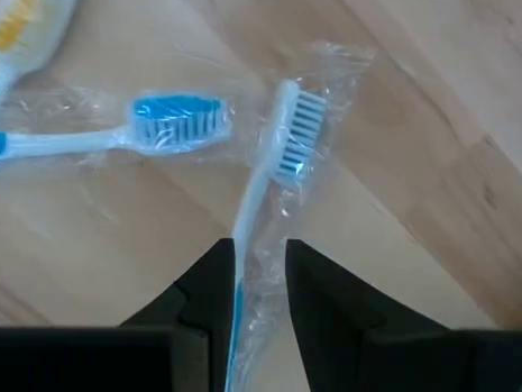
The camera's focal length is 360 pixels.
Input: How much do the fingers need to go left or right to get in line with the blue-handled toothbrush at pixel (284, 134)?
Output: My estimate is 0.008 m to the right.
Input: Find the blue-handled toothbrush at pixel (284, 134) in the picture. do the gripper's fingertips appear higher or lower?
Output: The gripper's fingertips are lower in the picture.
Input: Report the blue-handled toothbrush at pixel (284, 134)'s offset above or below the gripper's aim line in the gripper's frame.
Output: Go 0.032 m up.
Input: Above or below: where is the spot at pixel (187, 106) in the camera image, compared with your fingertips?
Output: In the camera image, the spot at pixel (187, 106) is above the fingertips.
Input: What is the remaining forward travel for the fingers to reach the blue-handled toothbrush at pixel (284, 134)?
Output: 0.017 m ahead.
